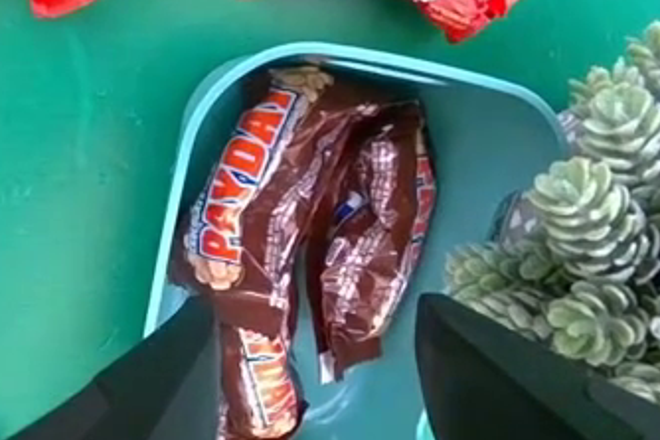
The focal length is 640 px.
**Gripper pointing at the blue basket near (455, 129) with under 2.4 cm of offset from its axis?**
No.

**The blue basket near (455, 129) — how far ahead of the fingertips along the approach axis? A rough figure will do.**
About 11 cm.

